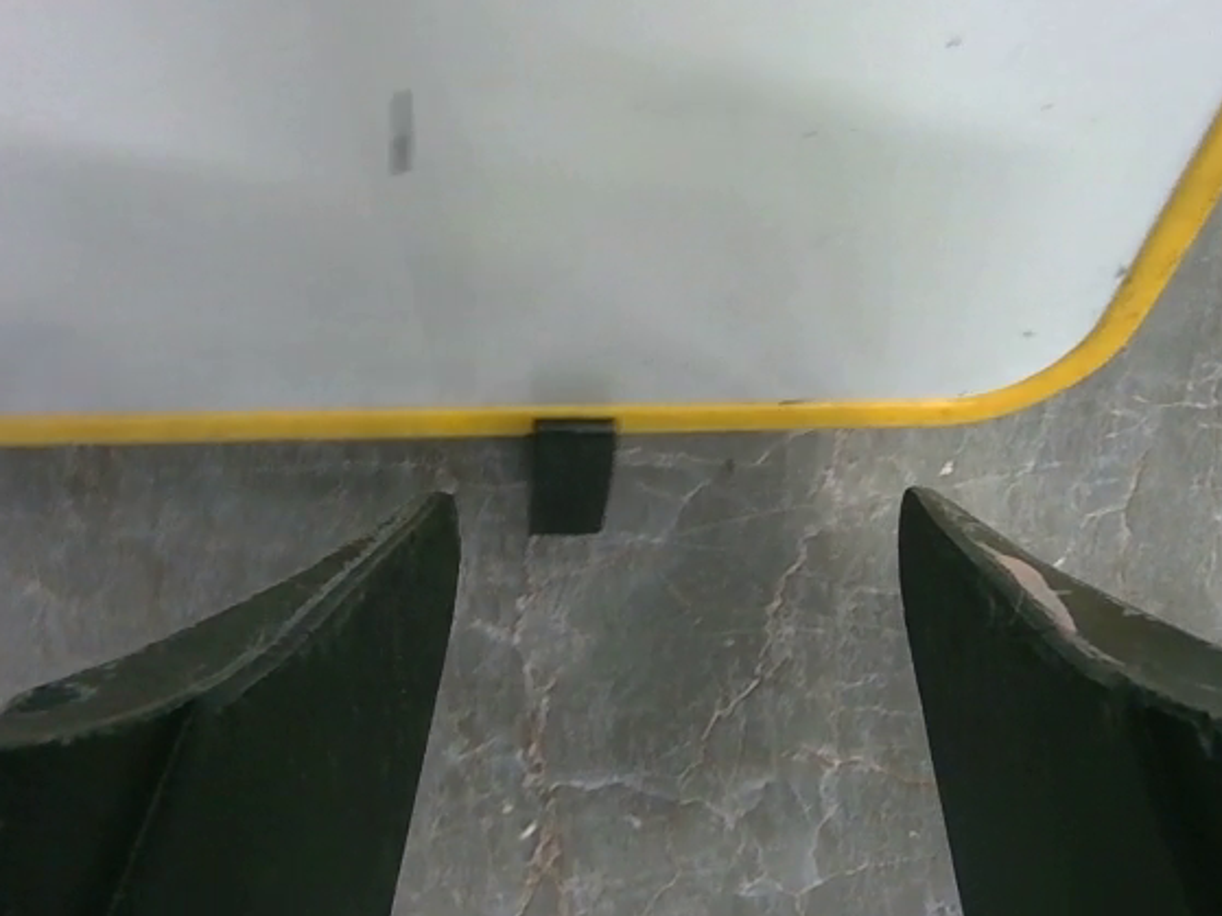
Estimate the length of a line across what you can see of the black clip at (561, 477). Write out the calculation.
Actual size ≈ 1.3 cm
Edge pixels: (532, 477), (611, 477)
Size in pixels = 611 − 532 = 79 px
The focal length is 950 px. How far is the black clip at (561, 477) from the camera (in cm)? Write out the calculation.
Distance from the camera = focal length × actual size / size in pixels = 950 × 1.3 / 79 = 15.6 cm
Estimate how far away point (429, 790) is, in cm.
19.0
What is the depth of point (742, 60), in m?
0.104
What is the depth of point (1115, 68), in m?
0.107
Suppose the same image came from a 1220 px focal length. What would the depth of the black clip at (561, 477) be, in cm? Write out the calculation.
Distance from the camera = focal length × actual size / size in pixels = 1220 × 1.3 / 79 = 20.1 cm
